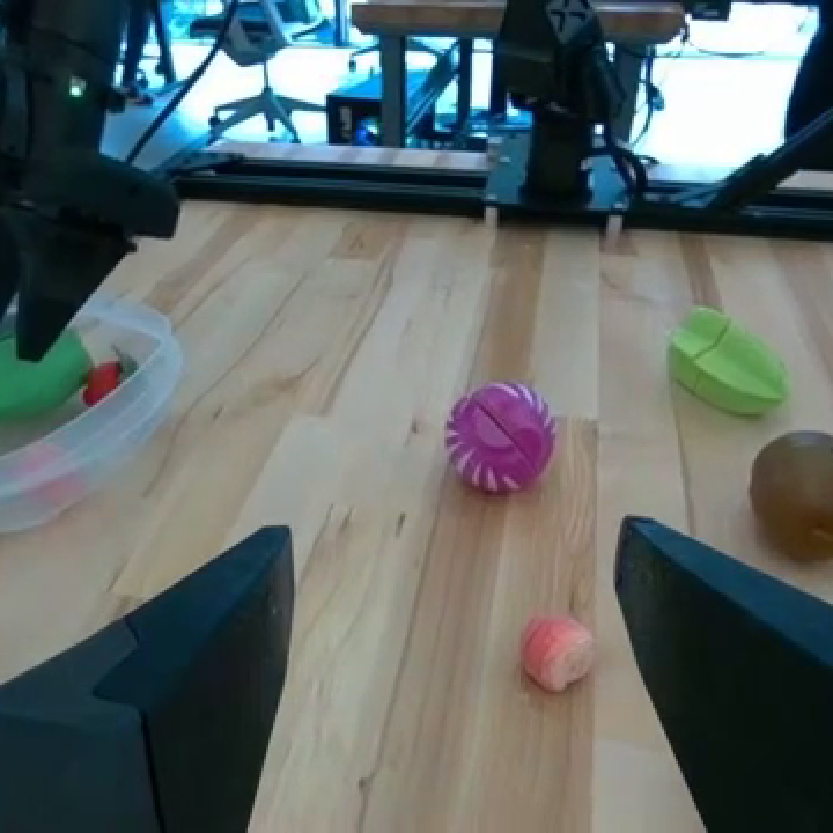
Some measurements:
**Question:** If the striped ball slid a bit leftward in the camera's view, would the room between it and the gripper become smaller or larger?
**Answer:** smaller

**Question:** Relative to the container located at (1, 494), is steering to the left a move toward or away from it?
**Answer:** toward

